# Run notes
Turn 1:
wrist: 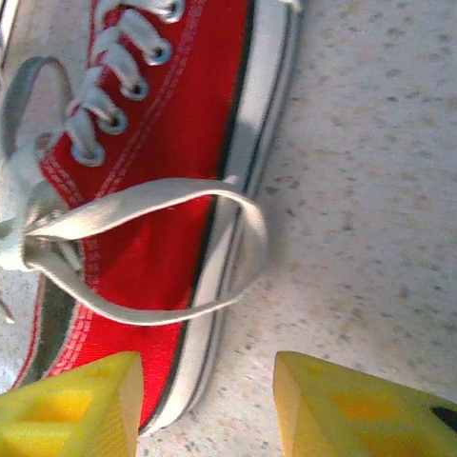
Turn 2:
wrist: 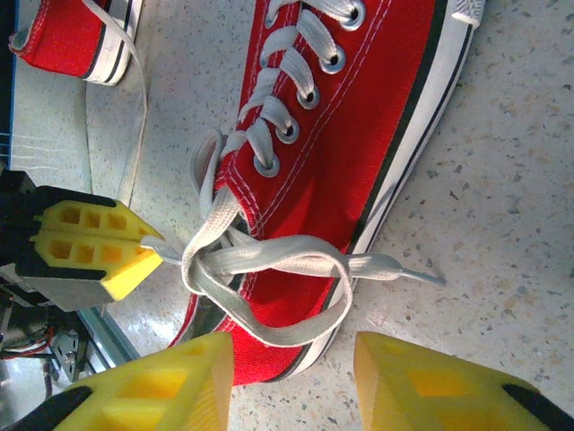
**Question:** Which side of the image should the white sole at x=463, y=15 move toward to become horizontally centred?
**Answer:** left

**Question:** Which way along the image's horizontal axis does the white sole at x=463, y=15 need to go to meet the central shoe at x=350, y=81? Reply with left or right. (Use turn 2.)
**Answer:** left

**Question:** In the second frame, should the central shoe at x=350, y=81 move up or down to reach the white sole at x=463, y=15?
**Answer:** up

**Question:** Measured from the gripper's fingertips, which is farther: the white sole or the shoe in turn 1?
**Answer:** white sole

